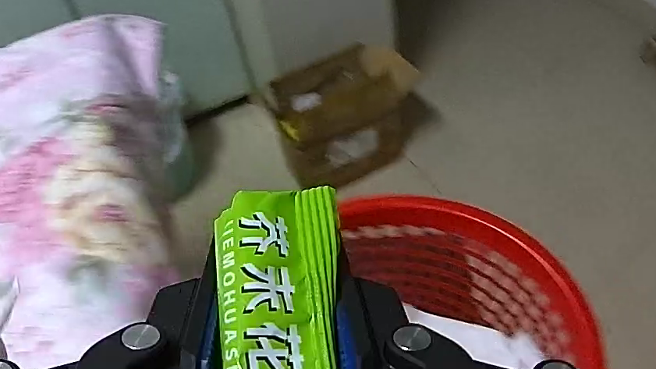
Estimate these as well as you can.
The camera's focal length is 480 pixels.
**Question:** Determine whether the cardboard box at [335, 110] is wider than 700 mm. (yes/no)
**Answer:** No

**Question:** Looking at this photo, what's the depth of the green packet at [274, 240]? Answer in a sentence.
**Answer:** The depth is 93 mm.

